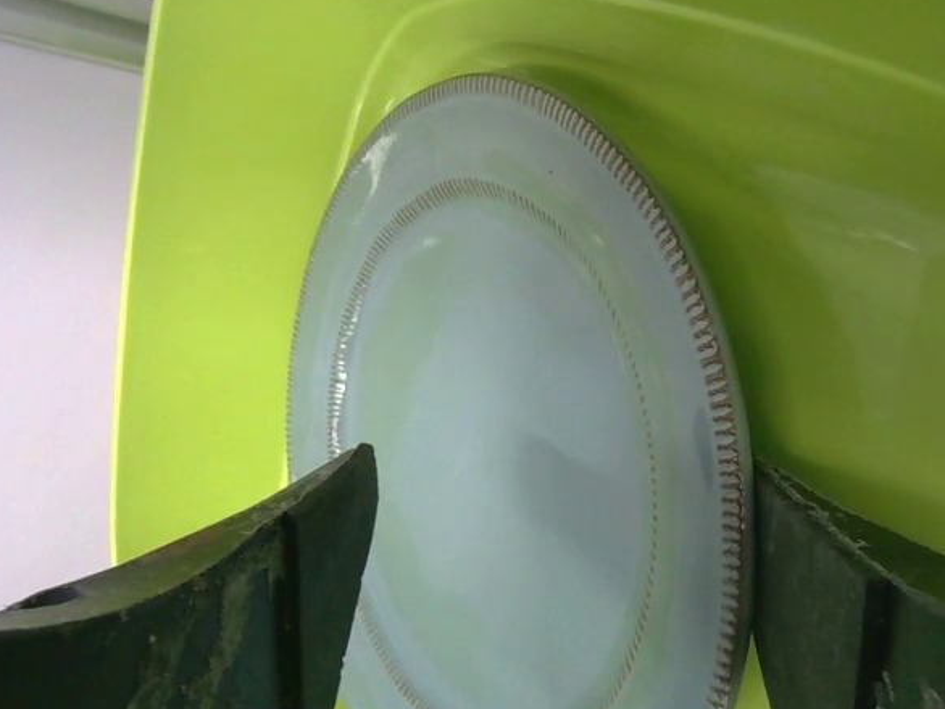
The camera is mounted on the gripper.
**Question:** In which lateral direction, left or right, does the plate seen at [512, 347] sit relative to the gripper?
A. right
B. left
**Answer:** B. left

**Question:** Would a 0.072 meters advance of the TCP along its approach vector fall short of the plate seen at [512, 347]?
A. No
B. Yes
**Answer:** A. No

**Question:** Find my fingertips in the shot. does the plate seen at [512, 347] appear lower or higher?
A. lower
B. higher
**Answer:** B. higher

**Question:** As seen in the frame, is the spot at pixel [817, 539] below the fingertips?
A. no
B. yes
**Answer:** B. yes

